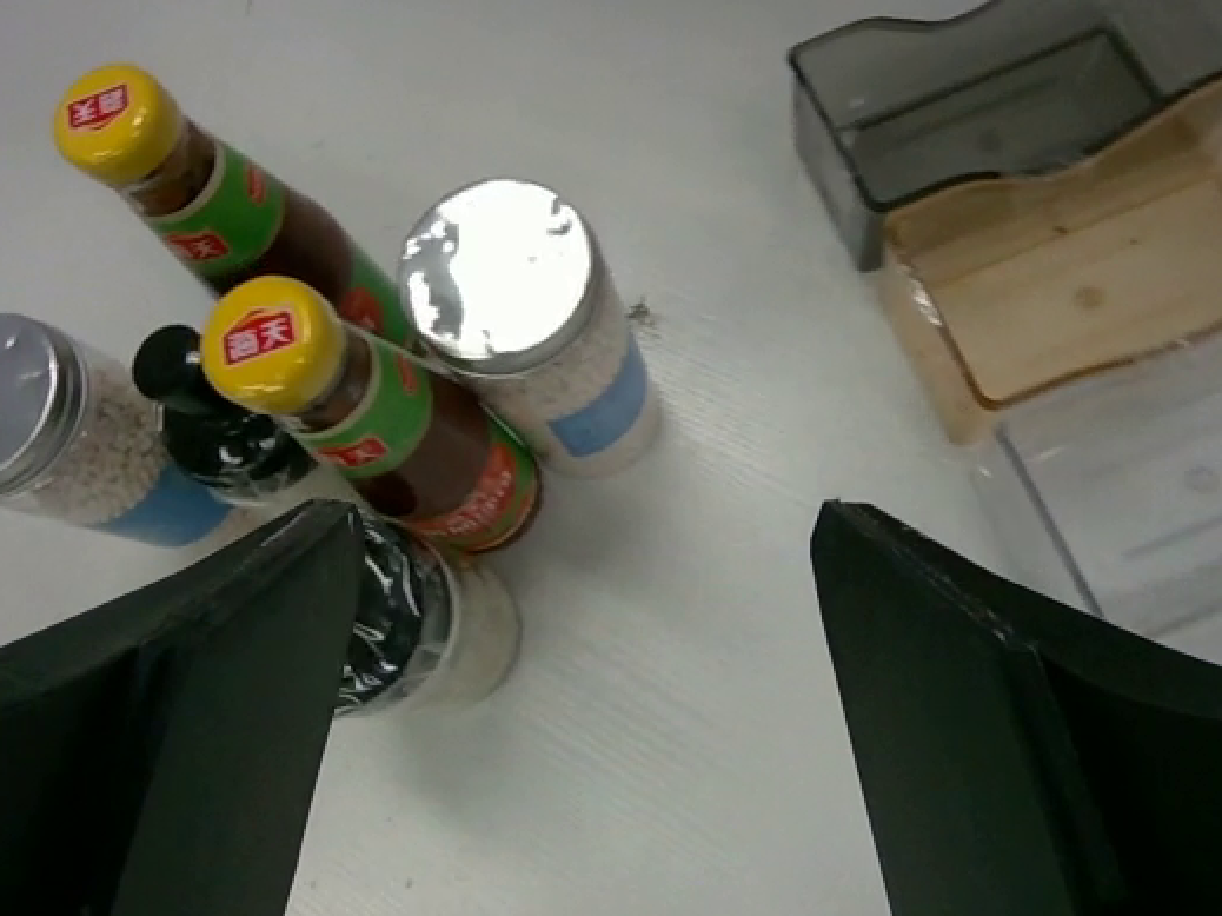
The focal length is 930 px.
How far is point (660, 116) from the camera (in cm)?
43.7
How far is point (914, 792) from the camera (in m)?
0.10
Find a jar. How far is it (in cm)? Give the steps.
Pixel: (505, 279)
Endpoints: (453, 370), (618, 295)
Span in pixels = sqrt((618 - 453)^2 + (370 - 295)^2) = 181 px
Actual span: about 5.3 cm
Distance = focal length * actual span / span in pixels = 930 * 5.3 / 181 = 27.2 cm
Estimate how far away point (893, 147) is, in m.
0.41
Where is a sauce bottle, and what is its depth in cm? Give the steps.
Pixel: (410, 436)
Endpoints: (335, 464), (415, 357)
Span in pixels = sqrt((415 - 335)^2 + (464 - 357)^2) = 134 px
Actual span: about 3.8 cm
Distance = focal length * actual span / span in pixels = 930 * 3.8 / 134 = 26.4 cm
